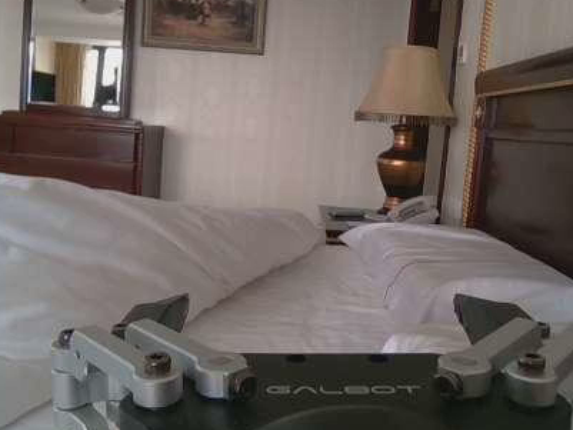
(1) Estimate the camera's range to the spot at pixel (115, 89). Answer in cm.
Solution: Maybe 359.5 cm.
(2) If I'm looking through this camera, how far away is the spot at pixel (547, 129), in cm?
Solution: Approximately 139.4 cm.
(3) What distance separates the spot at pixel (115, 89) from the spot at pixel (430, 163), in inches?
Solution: roughly 83.5 in
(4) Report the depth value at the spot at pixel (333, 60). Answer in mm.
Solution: About 3574 mm.
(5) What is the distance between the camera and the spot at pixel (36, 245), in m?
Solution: Looks like 0.744 m.
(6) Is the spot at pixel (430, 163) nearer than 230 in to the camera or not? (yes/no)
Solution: yes
